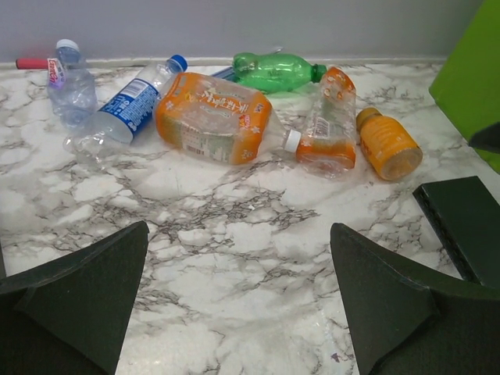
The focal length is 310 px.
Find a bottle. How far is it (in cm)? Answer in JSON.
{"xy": [389, 148], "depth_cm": 41.6}
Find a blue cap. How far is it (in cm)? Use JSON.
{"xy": [176, 58], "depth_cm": 48.8}
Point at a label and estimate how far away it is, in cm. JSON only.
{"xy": [130, 105], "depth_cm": 40.9}
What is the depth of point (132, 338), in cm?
30.5
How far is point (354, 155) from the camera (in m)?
0.430
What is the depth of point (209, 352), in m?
0.307
